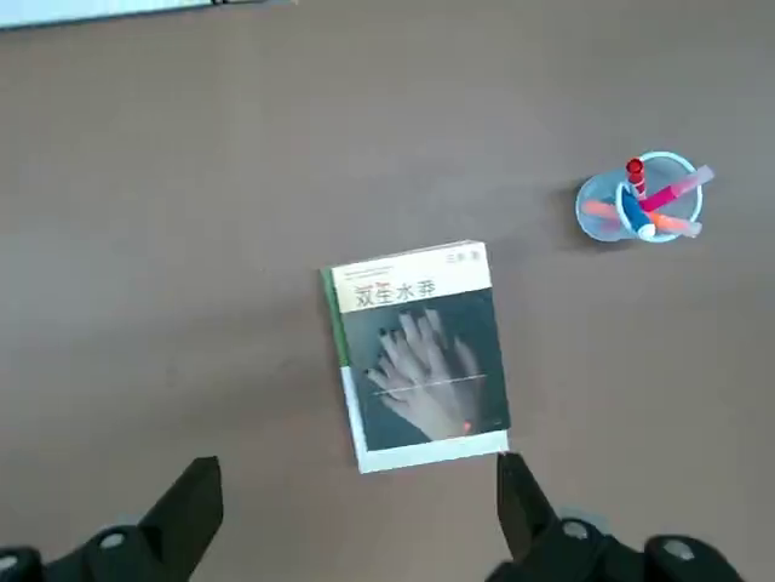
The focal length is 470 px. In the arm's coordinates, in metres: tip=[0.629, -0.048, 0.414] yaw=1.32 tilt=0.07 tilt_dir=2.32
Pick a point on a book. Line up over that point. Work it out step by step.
Book: at (413, 314)
Going straight down, the gripper lands at: (370, 324)
Error right in the picture ~ 0.047 m
Error up in the picture ~ 0.011 m
Picture right, in the arm's axes = (cos(yaw), sin(yaw)) = (cos(1.32), sin(1.32)) = (0.248, 0.969)
Picture up, in the arm's axes = (-sin(yaw), cos(yaw)) = (-0.969, 0.248)
Move = error right * picture right + error up * picture up = 0.047 * (0.248, 0.969) + 0.011 * (-0.969, 0.248) = (0.001, 0.048) m
Target = tip + move = (0.629, -0.048) + (0.001, 0.048) = (0.630, 0.000) m
Length of the move = sqrt(0.001**2 + 0.048**2) = 0.048 m
Lined up before moving (within 0.02 m)? 0.048 >= 0.02, so no
